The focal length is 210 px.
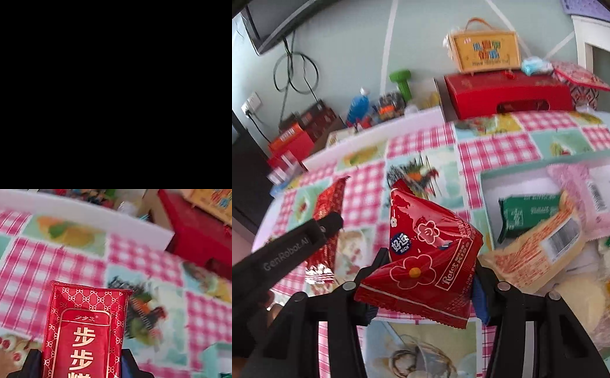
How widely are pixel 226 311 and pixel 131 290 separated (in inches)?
7.27

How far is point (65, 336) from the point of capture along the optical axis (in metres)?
0.117

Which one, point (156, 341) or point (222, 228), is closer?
point (156, 341)

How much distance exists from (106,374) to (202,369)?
185 millimetres

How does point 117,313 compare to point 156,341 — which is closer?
point 117,313

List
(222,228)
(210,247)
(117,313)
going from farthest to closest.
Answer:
(222,228) > (210,247) > (117,313)

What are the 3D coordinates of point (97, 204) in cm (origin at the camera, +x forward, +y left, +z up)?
(45.8, 3.8, 18.4)

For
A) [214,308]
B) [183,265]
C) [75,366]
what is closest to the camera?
[75,366]

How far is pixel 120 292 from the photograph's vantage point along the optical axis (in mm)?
140

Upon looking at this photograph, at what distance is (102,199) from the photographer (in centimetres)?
47.7

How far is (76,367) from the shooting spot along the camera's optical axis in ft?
0.350

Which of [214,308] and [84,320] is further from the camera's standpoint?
[214,308]

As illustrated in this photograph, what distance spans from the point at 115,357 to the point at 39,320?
115 mm

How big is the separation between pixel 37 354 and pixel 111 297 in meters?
0.060

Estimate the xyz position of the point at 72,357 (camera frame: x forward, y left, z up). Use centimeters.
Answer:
(10.9, 2.4, -4.1)

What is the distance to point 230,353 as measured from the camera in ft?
0.828

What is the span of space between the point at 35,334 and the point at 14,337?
2.1 cm

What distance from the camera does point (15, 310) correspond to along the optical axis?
0.633ft

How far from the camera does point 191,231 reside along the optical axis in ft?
1.359

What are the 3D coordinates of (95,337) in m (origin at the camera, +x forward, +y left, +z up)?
(0.118, 0.012, -0.031)

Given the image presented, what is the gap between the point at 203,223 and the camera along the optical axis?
0.471 m

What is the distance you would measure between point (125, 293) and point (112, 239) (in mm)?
188

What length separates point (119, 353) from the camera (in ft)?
0.376
